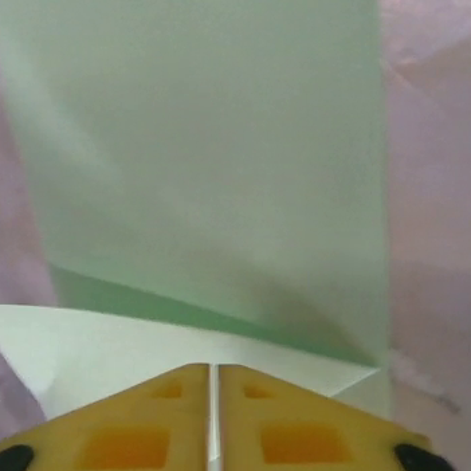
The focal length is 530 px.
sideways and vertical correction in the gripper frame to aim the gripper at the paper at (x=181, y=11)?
0.2 inches to the left, 2.4 inches up
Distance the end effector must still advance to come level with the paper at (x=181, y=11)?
0.9 inches
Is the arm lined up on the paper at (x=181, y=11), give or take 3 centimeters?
no
